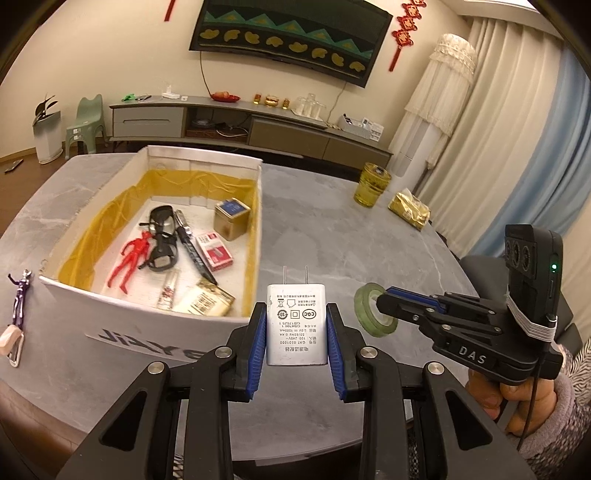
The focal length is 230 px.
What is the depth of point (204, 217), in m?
0.407
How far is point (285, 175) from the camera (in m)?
0.635
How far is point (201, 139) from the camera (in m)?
1.406
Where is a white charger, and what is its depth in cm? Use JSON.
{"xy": [296, 307], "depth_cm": 11.1}
